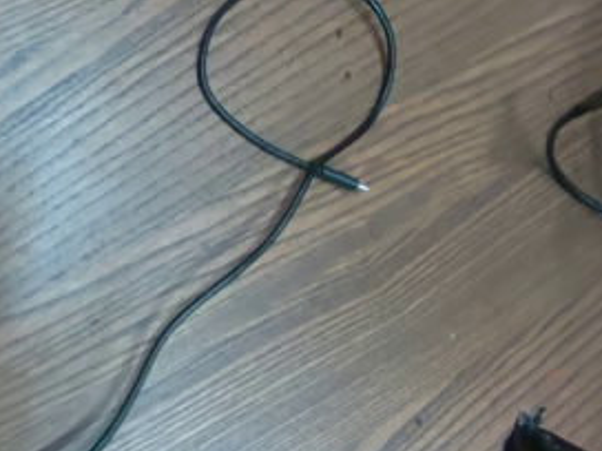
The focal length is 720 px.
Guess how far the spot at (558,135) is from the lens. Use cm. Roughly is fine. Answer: 50 cm
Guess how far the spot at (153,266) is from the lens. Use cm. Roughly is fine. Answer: 39 cm
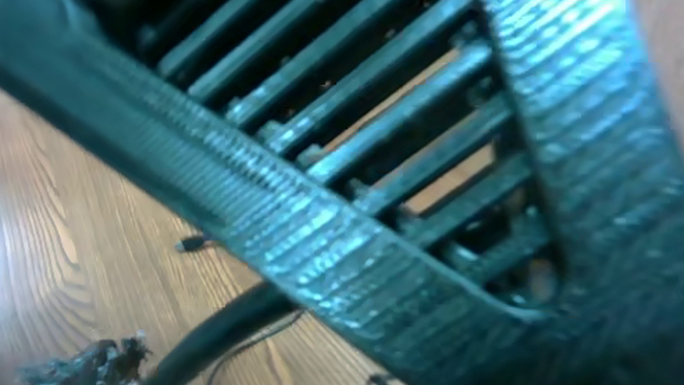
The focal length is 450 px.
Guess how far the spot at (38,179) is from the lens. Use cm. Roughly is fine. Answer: 67 cm
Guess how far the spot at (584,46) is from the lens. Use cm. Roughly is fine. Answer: 4 cm
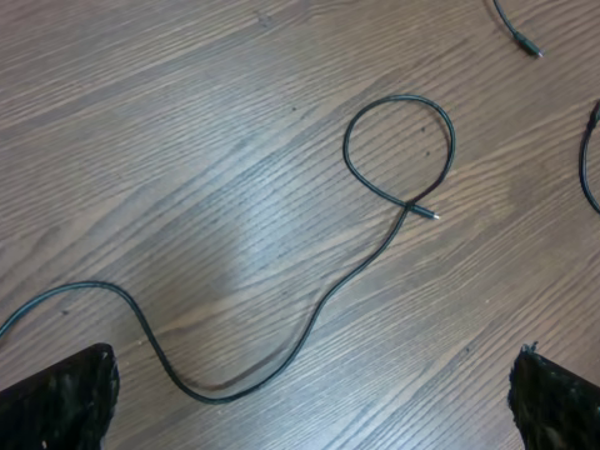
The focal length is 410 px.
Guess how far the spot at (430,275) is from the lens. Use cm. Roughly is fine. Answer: 41 cm
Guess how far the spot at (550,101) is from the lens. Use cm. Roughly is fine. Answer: 45 cm
